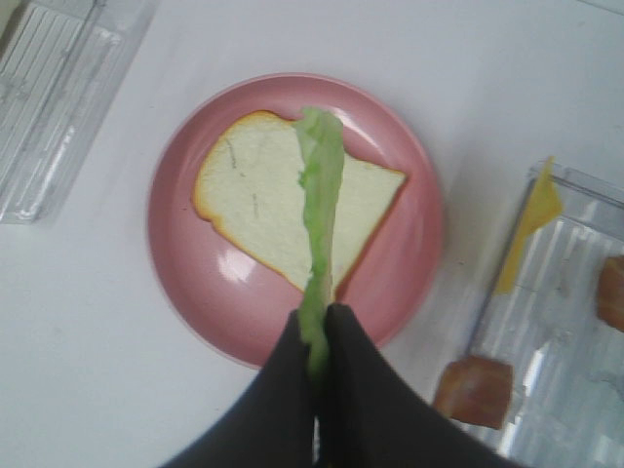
Query: If I'm looking through this camera, how far away is the point at <187, 387>?
Result: 35.3 cm
Query: Checking: how far is the point at <208, 369> from the point at <121, 316>?
Result: 7.7 cm
Query: How far away from the viewer does the point at <121, 316> sit?
Result: 36.6 cm
Query: Report the depth value at the point at <158, 117>.
Result: 38.7 cm
Query: How far away does the point at <64, 397> sit from the point where this was shot?
Result: 36.1 cm
Query: What's the straight distance from the point at <462, 169> over to the point at <188, 423>?
Result: 26.8 cm
Query: how far is it the point at <64, 397> to the point at <187, 387>
Result: 9.3 cm
Query: If I'm looking through this camera, how far away is the point at <188, 423>?
Result: 34.9 cm
